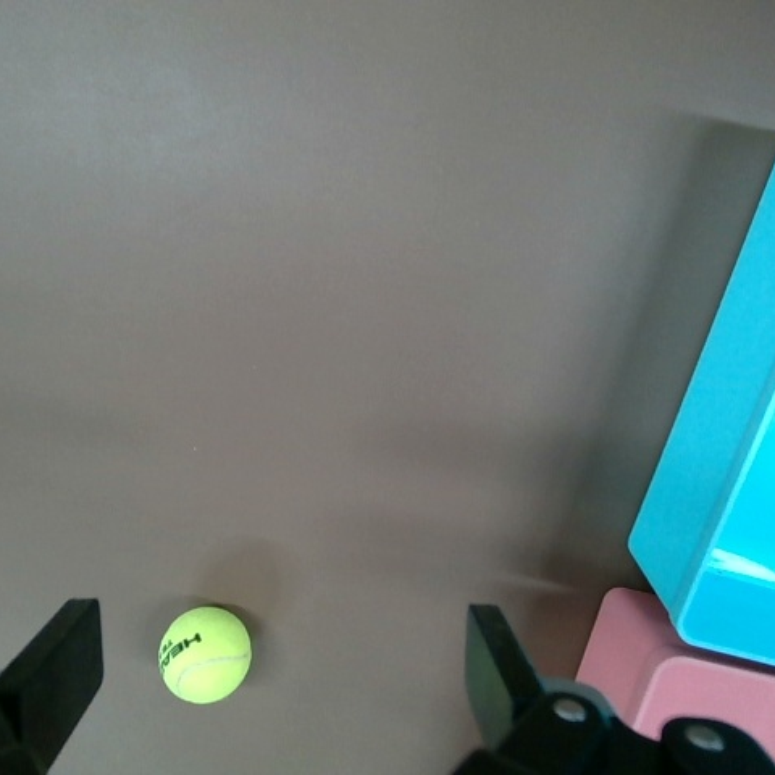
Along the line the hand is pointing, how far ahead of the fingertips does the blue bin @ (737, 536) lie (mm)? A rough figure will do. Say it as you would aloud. two hundred seventy-seven millimetres
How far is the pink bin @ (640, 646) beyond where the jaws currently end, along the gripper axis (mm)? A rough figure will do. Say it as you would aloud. two hundred fourteen millimetres
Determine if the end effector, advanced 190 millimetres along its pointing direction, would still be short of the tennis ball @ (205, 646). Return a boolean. true
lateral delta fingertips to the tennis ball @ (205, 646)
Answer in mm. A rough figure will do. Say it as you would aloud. seventy-one millimetres to the left
